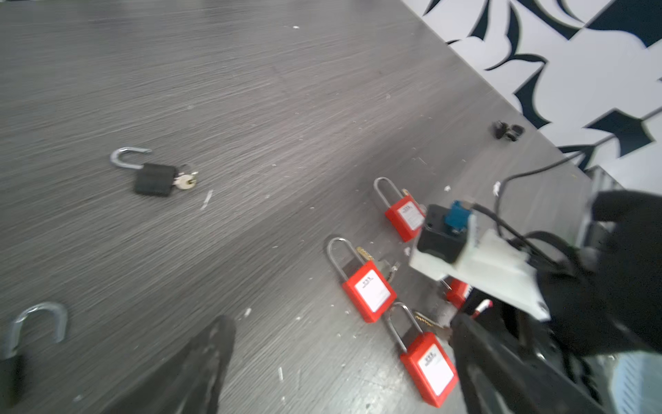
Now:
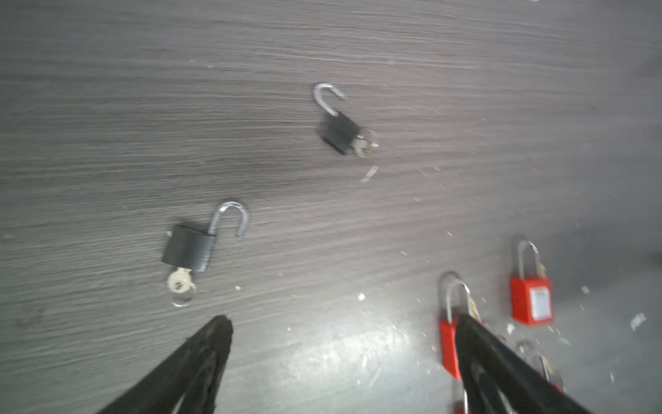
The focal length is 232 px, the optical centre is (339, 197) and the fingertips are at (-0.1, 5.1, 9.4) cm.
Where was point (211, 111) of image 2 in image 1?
out of view
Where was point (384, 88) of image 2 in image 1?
[191, 128]
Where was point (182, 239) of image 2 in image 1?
out of view
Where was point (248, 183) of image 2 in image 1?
[56, 277]
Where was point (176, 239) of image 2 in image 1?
out of view
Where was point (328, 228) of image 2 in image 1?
[179, 269]
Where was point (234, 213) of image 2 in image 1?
[43, 318]
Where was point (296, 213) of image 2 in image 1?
[133, 275]
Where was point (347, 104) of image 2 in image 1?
[156, 155]
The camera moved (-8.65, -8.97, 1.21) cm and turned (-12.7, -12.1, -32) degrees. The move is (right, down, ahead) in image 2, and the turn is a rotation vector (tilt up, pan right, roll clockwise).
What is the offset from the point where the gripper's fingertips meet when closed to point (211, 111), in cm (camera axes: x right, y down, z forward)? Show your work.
Match in image 1: out of view, so can't triangulate
Depth ≈ 20.9 cm
Right of the camera ≈ -11.6 cm
Down from the camera ≈ -7.3 cm
Offset = (right, down, depth) - fingertips = (-11.6, -7.3, 20.9) - (-0.1, 5.1, 9.4) = (-11.5, -12.4, 11.5) cm
Would closing now pinch that exact spot? no
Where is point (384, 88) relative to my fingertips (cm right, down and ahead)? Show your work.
Match in image 1: (191, 128)
Lens distortion: small
Without the rotation = (191, 128) rotated by (12.7, 12.1, 32) degrees = (309, 18)
Shift in x = 309 - 384 = -75 px
Pixels from centre = 309 - 339 = -30 px
Depth = (focal length · move right - pixels from centre · move ahead) / shift = (232 · (-8.65) - (-30) · 1.21) / (-75) = (-2006.8 - (-36.3)) / (-75) = -1970.5 / (-75) = 26.3 cm
Right of the camera ≈ 5.1 cm
Down from the camera ≈ -11.6 cm
Offset = (right, down, depth) - fingertips = (5.1, -11.6, 26.3) - (-0.1, 5.1, 9.4) = (5.2, -16.7, 16.9) cm
Would closing now pinch that exact spot? no
